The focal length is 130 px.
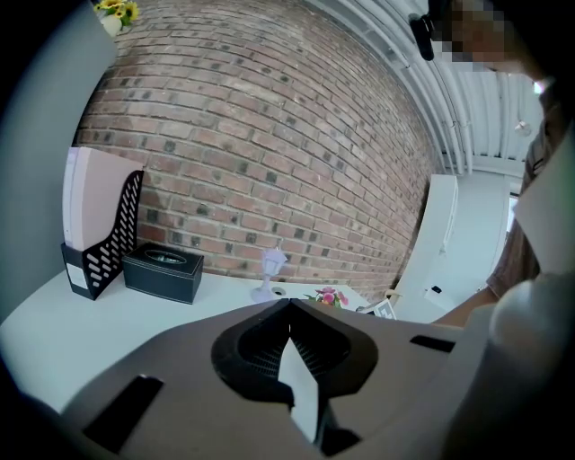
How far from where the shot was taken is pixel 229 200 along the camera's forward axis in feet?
1.43

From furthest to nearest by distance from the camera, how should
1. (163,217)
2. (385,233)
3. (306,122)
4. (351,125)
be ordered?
(385,233), (351,125), (306,122), (163,217)

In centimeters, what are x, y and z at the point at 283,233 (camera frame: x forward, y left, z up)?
(54.3, 1.5, -1.5)

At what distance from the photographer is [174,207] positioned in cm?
37.1

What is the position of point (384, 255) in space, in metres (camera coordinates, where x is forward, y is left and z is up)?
(0.913, -0.763, -0.204)

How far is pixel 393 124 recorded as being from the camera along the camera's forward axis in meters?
0.64

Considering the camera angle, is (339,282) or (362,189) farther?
(339,282)

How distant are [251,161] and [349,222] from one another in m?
0.54

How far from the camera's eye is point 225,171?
0.41 metres

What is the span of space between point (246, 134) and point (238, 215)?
285mm

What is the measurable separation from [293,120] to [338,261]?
2.318 feet

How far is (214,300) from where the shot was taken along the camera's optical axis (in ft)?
1.13

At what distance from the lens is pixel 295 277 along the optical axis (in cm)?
62.3

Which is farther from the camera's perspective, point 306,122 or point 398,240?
point 398,240

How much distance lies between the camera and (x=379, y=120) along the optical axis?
58.8 cm

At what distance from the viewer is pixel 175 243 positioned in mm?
396

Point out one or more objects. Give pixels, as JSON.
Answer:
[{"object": "flowers", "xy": [331, 296]}]

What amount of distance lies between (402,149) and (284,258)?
1141mm
